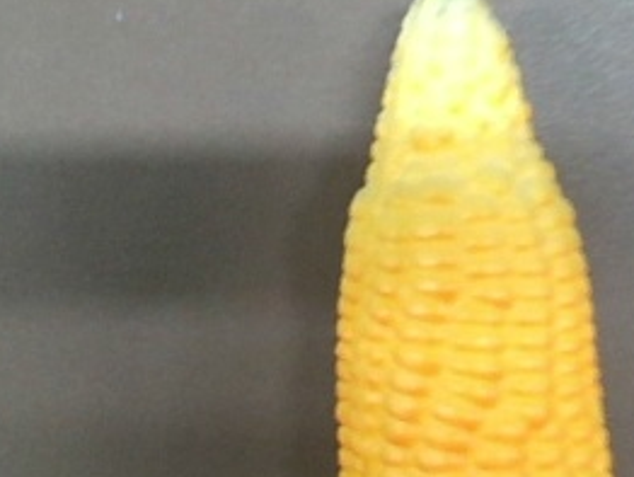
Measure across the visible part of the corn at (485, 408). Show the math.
Real span ≈ 4.0 cm
Endpoints: (337, 414), (601, 404)
Span in the image = sqrt((601 - 337)^2 + (414 - 404)^2) = 264 px
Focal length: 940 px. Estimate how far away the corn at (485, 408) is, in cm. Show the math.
Depth = focal length * real span / span in the image = 940 * 4.0 / 264 = 14.2 cm
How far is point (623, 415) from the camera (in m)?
0.18
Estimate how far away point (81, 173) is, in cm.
17.2
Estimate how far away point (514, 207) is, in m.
0.14
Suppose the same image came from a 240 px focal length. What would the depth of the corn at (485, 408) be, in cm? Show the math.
Depth = focal length * real span / span in the image = 240 * 4.0 / 264 = 3.6 cm
